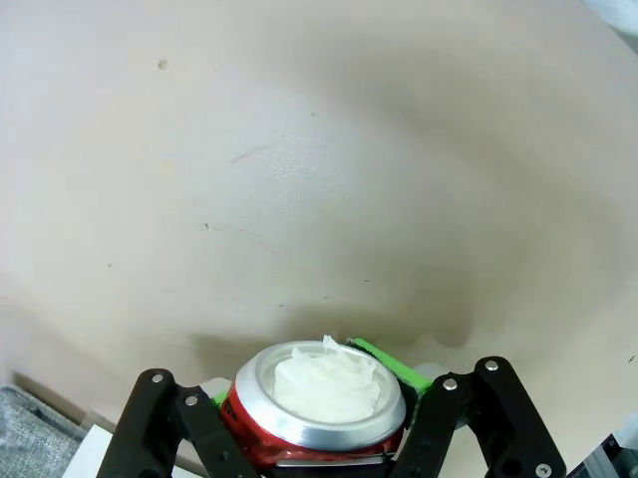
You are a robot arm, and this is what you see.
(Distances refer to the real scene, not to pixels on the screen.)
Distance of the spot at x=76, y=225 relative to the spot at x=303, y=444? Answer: 5.3 inches.
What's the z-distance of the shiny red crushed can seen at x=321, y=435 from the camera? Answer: 3.3 inches.
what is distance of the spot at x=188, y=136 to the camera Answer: 4.8 inches.
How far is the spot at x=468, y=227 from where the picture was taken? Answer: 4.9 inches.
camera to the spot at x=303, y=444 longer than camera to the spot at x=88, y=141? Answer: No.
